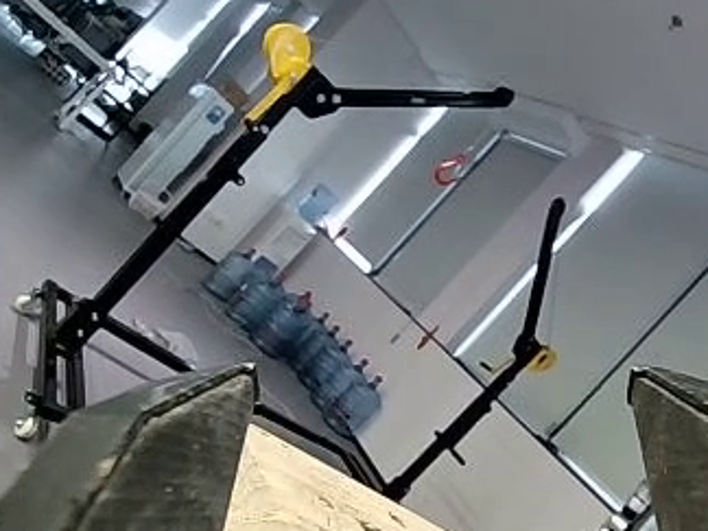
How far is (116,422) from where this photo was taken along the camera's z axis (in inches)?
2.95

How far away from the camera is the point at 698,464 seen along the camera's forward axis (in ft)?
0.23

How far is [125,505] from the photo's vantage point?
6.8 centimetres

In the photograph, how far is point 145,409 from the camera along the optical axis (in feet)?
0.25

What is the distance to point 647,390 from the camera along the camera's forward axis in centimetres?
8.7

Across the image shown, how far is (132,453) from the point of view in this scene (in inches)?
2.78

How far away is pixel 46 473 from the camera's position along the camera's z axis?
6.9 centimetres
